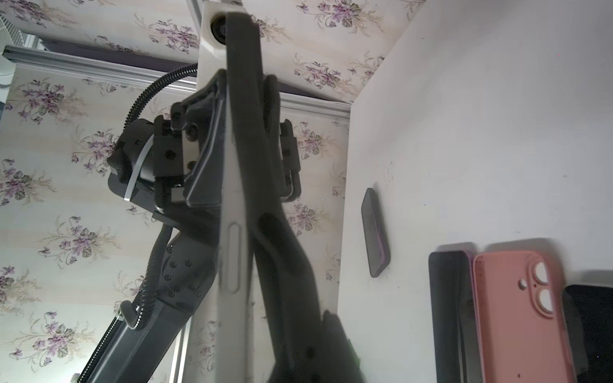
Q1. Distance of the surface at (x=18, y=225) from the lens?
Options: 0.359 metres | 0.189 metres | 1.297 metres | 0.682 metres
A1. 0.682 metres

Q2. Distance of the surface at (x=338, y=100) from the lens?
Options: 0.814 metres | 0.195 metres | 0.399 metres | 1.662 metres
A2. 0.814 metres

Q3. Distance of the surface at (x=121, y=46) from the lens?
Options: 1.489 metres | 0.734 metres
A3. 0.734 metres

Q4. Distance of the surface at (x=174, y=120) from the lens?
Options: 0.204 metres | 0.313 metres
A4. 0.204 metres

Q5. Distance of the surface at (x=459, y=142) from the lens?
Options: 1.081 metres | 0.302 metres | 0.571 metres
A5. 0.302 metres

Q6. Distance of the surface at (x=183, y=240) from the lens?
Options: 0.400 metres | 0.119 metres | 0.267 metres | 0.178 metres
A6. 0.267 metres

